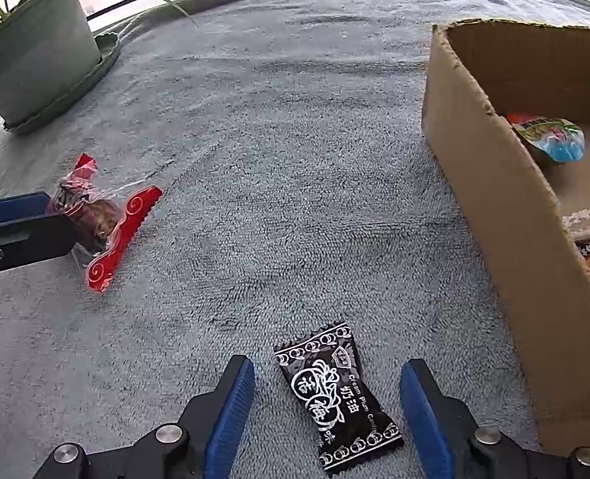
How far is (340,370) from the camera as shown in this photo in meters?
0.12

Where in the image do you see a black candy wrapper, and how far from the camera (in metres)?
[338, 408], 0.111 metres

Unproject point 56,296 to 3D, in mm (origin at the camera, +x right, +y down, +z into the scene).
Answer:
(-131, 27, 162)

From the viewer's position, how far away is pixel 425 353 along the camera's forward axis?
11.8 cm

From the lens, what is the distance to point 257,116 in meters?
0.20

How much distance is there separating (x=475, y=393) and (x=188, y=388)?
0.355 feet

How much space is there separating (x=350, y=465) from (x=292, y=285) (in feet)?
0.24

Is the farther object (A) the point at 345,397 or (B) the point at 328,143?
(B) the point at 328,143

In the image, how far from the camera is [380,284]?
13.5 cm

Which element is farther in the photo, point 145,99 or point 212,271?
point 145,99

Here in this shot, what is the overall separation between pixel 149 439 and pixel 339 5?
1.113ft

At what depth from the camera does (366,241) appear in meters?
0.15

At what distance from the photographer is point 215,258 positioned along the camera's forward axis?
0.15m

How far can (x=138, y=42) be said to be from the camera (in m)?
0.31

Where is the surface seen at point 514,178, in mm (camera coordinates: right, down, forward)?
(61, -19, 86)

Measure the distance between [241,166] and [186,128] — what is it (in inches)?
2.25

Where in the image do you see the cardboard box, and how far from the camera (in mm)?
(496, 187), 100 mm

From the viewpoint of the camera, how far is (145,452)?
0.06 meters
